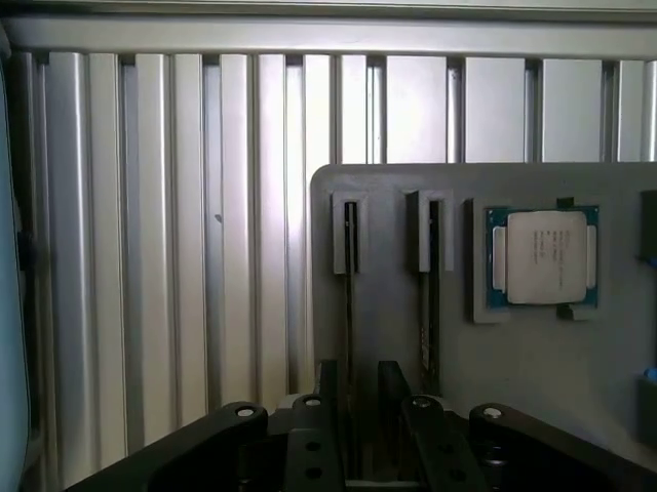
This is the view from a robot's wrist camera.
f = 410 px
**Question:** Width of the square silver processor chip please. Report lengths in cm. Leave out the unit.
**Answer:** 3.8

